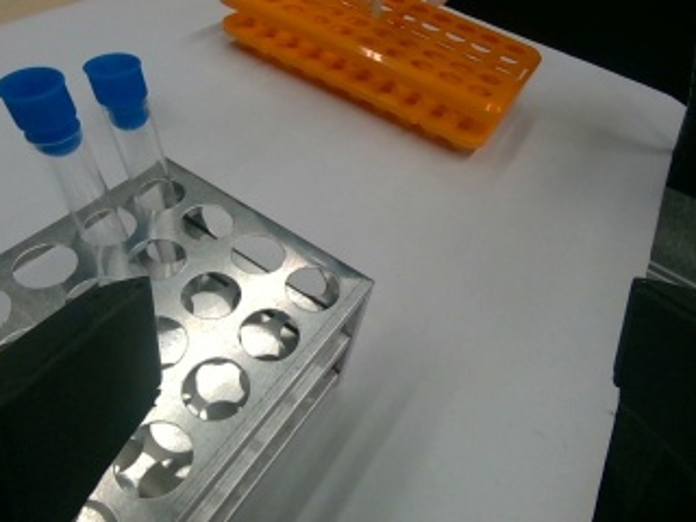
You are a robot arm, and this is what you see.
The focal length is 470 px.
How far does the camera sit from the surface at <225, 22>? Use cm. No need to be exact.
38 centimetres
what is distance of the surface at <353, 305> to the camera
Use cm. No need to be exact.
16 centimetres
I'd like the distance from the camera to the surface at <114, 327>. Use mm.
72 millimetres
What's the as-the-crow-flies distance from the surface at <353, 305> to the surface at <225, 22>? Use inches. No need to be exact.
13 inches
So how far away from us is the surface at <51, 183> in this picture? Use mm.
268 millimetres
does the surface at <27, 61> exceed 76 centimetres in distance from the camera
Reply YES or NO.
NO
